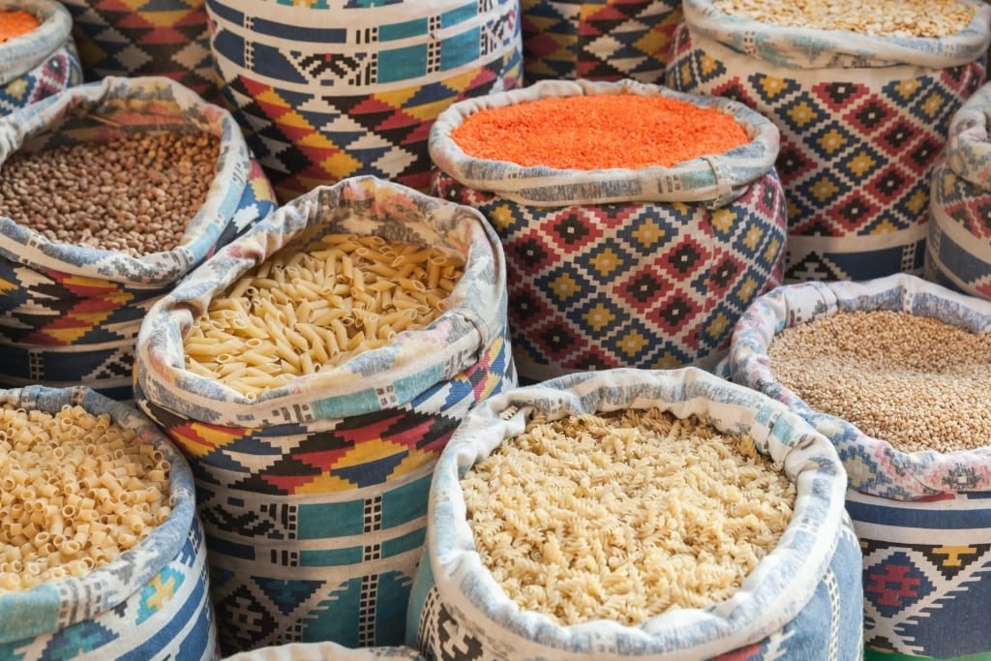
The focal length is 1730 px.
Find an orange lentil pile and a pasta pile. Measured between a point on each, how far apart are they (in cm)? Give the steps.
Orange lentil pile: pixel (600, 133), depth ≈ 188.6 cm
Pasta pile: pixel (624, 513), depth ≈ 149.0 cm
Difference across the image ≈ 37.3 cm
Depth difference = 188.6 - 149.0 = 39.6 cm
Distance = √(difference across the image² + depth difference²) = √(37.3² + 39.6²) = 54.4 cm
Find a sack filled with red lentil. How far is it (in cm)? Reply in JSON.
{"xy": [617, 217], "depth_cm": 175.4}
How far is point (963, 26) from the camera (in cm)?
196.9
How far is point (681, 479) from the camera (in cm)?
151.7
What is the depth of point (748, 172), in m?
1.786
